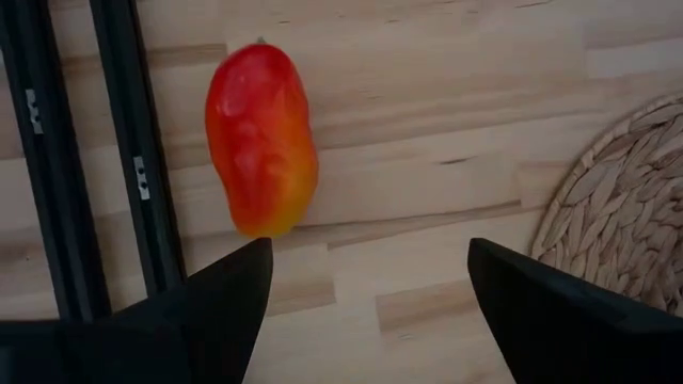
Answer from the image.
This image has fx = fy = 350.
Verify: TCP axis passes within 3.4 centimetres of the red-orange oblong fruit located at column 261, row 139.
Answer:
no
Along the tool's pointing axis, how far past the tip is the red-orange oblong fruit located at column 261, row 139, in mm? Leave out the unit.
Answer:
93
